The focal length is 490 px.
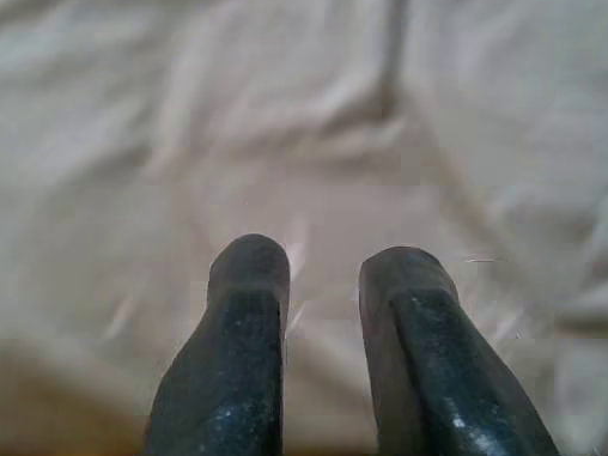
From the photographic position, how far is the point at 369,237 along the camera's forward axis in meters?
0.259

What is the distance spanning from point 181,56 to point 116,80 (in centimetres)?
4.0

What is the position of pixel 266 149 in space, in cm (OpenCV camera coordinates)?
(-2.1, -4.3, 26.7)

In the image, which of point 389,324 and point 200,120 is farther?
point 200,120

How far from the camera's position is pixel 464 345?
0.064 metres

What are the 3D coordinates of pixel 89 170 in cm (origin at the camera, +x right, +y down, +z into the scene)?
(-12.0, -3.2, 26.7)

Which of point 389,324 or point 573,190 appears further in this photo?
point 573,190

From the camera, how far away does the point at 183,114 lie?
0.892 feet

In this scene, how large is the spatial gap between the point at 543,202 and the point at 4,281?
0.292 metres

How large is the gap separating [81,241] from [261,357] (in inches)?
9.04

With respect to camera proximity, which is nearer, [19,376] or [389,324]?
[389,324]

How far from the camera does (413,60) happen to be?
0.272 metres

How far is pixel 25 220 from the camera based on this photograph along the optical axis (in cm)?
26.3

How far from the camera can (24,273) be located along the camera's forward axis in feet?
0.848

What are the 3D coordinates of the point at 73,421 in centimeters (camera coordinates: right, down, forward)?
(-13.6, 11.4, 27.6)

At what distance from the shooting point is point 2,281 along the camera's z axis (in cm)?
25.8

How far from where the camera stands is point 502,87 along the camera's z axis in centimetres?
26.7

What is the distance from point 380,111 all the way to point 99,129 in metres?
0.157

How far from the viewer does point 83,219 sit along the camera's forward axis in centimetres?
26.3

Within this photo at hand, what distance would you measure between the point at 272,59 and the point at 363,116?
0.201ft

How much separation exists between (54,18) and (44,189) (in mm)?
104
